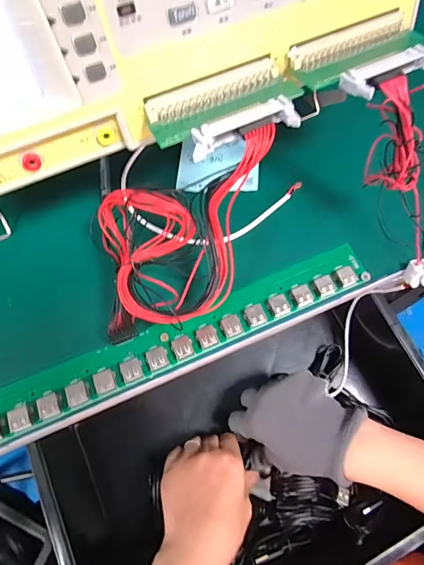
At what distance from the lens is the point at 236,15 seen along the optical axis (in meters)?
0.228

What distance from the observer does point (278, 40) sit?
0.250 m

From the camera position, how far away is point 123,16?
0.206 m

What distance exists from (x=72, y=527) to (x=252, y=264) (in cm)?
32.6

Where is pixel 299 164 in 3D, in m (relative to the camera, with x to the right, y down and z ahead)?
(0.083, -0.112, 0.364)

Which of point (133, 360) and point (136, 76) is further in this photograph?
point (133, 360)

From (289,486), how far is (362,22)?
1.416 feet

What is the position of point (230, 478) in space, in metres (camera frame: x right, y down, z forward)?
(0.017, 0.171, 0.352)

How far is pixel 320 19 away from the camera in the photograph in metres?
0.250

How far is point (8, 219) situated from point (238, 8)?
257 mm

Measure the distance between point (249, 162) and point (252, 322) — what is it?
12.3 cm

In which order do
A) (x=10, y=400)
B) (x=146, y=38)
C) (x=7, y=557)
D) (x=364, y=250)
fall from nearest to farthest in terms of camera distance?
(x=146, y=38)
(x=10, y=400)
(x=364, y=250)
(x=7, y=557)

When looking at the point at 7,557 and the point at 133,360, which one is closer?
the point at 133,360

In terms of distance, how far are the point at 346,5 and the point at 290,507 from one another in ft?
1.473

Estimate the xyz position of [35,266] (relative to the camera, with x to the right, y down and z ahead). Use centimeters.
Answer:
(-14.9, -1.4, 33.5)

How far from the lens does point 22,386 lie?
0.960 ft

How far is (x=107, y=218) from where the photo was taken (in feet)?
0.961

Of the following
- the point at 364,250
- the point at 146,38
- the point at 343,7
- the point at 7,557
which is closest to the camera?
the point at 146,38

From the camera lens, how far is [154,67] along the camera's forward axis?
0.232 m

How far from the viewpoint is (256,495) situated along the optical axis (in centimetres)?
43.1

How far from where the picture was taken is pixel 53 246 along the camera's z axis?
1.127 feet

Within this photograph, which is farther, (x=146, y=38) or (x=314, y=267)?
(x=314, y=267)

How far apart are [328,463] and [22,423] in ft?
0.786
